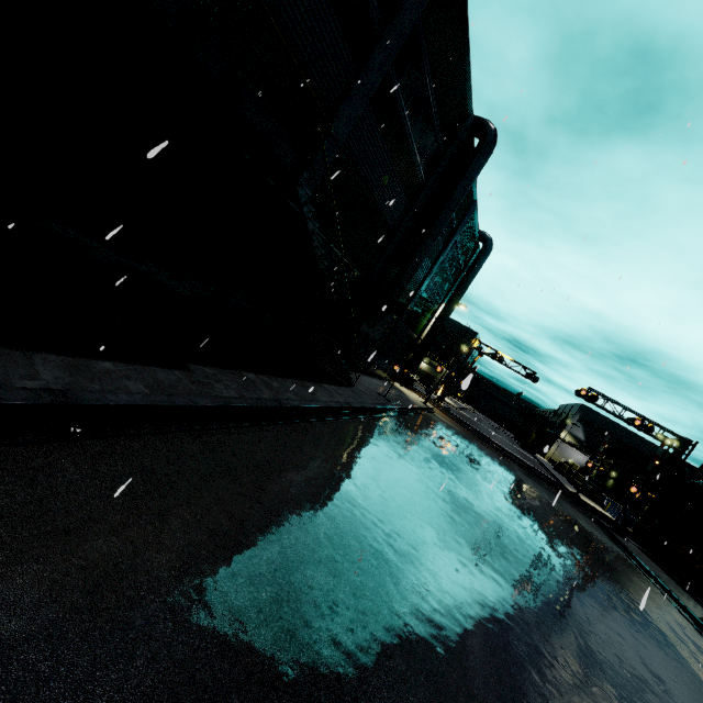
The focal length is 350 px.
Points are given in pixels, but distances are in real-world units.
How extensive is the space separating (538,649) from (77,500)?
7.40m

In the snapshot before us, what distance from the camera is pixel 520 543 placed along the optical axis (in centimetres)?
1101

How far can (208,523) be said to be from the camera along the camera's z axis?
4.32m

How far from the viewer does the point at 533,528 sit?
1373cm

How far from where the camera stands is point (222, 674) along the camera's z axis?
9.51ft

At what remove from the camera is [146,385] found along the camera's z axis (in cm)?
598

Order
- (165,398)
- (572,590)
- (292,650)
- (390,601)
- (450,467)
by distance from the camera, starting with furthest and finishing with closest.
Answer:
(450,467) → (572,590) → (165,398) → (390,601) → (292,650)

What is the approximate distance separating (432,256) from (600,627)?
21.1 meters

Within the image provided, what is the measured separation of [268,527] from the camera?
4.88 m

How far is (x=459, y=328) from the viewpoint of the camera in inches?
2923

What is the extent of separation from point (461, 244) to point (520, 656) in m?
27.6

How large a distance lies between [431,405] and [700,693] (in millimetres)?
26237

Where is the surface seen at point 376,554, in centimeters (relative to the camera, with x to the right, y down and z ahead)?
(41, 336, 582)

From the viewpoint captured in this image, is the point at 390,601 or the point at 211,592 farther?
the point at 390,601

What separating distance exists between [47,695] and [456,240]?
28857 mm

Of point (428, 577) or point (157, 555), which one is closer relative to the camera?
point (157, 555)

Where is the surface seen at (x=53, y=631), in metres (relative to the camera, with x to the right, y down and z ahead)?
(-2.15, 2.01, 2.53)

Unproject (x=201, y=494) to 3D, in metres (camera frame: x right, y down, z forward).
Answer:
(-2.01, 1.92, 4.71)

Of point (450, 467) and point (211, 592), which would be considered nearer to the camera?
point (211, 592)

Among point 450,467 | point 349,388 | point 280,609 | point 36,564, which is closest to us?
point 36,564

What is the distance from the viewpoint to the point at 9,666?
225 centimetres

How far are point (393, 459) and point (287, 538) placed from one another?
22.8 ft

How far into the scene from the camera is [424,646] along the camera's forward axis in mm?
4527
